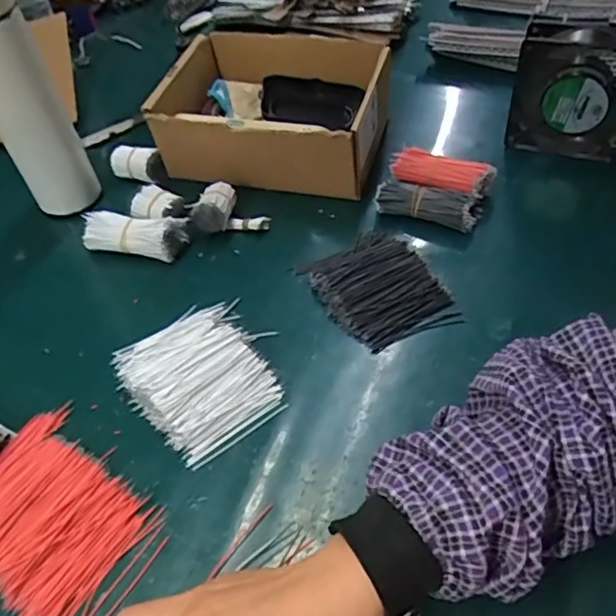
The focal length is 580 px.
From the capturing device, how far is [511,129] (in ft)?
1.967

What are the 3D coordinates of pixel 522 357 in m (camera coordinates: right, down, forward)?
(0.130, 0.030, 0.346)

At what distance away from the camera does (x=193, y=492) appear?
0.403 metres

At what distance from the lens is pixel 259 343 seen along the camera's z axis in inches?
18.75

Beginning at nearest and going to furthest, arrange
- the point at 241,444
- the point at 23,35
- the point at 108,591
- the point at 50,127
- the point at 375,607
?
the point at 375,607
the point at 108,591
the point at 241,444
the point at 23,35
the point at 50,127

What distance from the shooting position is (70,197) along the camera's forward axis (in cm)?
58.9

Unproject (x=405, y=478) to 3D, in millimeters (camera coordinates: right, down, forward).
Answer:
(53, 93, 313)

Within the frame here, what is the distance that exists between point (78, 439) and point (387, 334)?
24.8cm

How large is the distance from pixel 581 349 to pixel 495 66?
1.643 feet

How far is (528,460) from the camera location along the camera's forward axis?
307mm

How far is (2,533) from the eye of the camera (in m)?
0.381

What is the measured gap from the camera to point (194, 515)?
39.2 cm

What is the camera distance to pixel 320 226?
56.5 cm

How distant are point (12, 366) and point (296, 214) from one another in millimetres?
285

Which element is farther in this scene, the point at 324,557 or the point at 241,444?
the point at 241,444

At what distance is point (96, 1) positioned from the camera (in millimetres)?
896

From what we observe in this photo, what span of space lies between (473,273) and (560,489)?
0.787 ft

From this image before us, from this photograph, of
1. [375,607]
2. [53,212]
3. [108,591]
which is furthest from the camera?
[53,212]

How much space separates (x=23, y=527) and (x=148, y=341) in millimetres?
164

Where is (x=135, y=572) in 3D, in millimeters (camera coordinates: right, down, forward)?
(-108, 167, 373)

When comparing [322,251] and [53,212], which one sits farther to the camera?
[53,212]

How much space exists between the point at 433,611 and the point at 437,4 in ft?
2.581

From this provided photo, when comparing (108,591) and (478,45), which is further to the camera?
(478,45)
